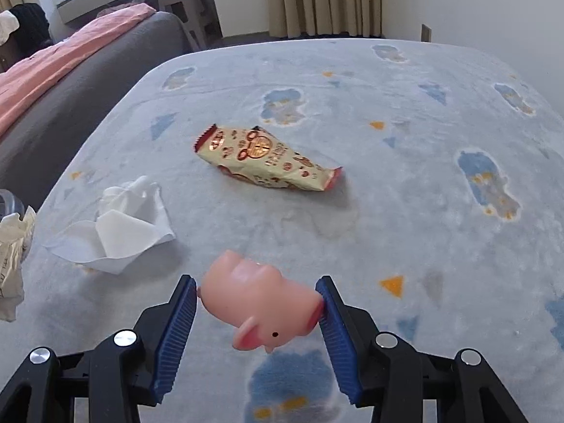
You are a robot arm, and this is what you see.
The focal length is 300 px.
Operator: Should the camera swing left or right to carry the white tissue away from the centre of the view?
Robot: Right.
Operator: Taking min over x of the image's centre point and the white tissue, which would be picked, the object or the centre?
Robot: The object.
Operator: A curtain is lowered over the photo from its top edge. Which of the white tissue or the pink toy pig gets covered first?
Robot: The white tissue.
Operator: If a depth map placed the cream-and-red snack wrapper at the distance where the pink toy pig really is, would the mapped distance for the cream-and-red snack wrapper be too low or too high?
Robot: Too low.
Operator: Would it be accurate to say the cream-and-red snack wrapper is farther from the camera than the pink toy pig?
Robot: Yes.
